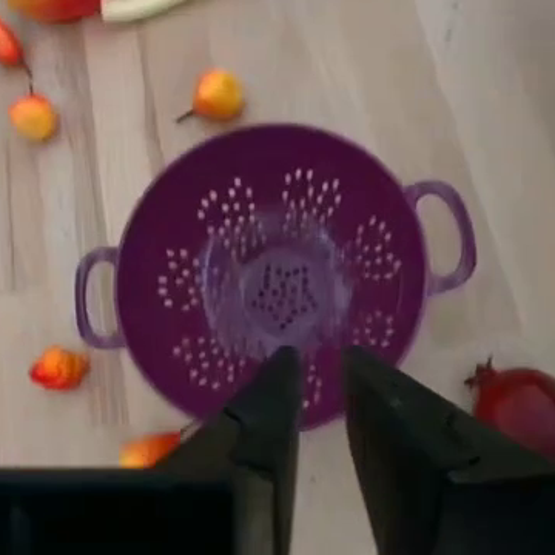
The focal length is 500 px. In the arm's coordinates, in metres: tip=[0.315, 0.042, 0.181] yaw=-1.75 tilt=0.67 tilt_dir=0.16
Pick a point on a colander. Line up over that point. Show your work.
Colander: pixel (269, 259)
Going straight down, the gripper lands at: (369, 397)
Error right in the image ~ -0.054 m
Error up in the image ~ 0.079 m
Image right, in the arm's axes = (cos(yaw), sin(yaw)) = (cos(-1.75), sin(-1.75)) = (-0.178, -0.984)
Image up, in the arm's axes = (-sin(yaw), cos(yaw)) = (0.984, -0.178)
Move = error right * image right + error up * image up = -0.054 * (-0.178, -0.984) + 0.079 * (0.984, -0.178) = (0.087, 0.039) m
New position = tip + move = (0.315, 0.042) + (0.087, 0.039) = (0.402, 0.081) m
Distance to move = sqrt(0.087**2 + 0.039**2) = 0.095 m
Lined up before moving (within 0.02 m)? 0.095 >= 0.02, so no
